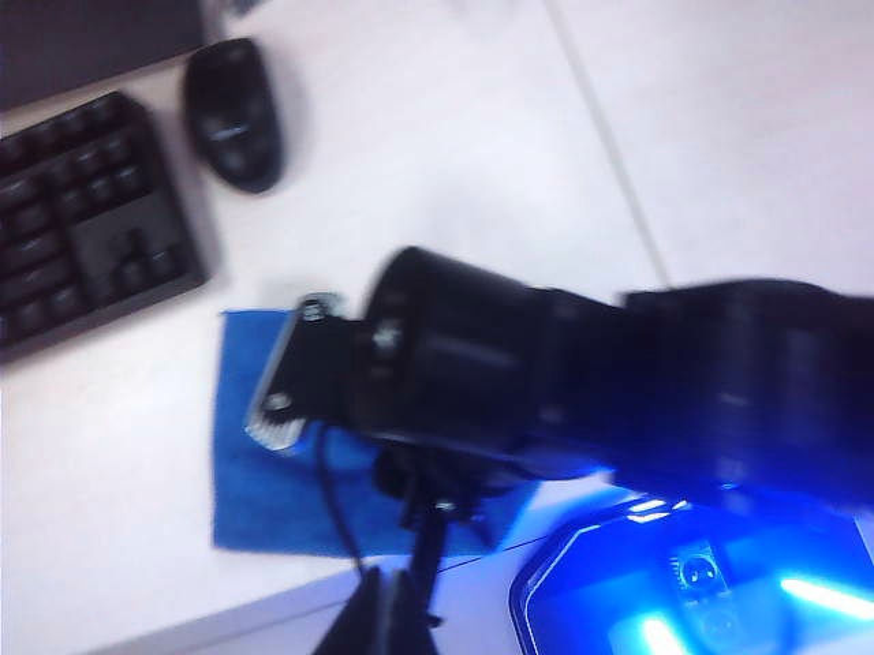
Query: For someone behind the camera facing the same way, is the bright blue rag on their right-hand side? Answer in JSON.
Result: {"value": "no"}
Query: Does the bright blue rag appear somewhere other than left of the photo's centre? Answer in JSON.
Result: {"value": "no"}
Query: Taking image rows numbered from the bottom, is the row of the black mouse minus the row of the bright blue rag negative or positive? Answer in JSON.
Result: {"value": "positive"}
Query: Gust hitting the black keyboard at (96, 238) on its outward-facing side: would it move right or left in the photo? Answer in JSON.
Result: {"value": "right"}
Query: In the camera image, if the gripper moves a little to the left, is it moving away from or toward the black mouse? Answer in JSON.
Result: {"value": "toward"}
